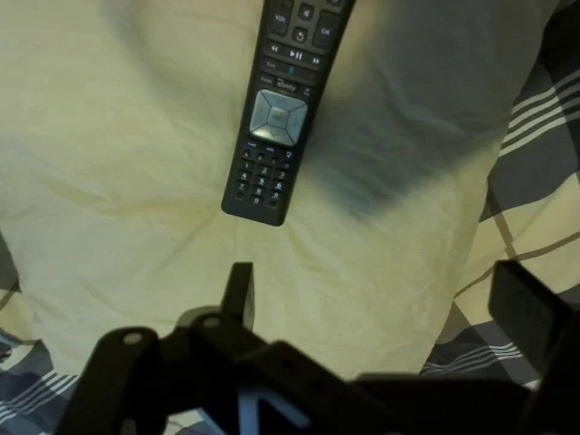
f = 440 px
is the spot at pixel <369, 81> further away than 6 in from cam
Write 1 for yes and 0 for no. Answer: 1
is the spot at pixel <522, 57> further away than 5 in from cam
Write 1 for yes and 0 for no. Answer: 1
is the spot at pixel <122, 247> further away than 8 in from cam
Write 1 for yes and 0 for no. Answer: 1
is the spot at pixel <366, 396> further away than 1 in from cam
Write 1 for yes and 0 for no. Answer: 1
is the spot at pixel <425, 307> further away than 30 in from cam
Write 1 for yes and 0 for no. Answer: 0
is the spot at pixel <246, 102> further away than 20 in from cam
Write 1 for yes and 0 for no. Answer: 0
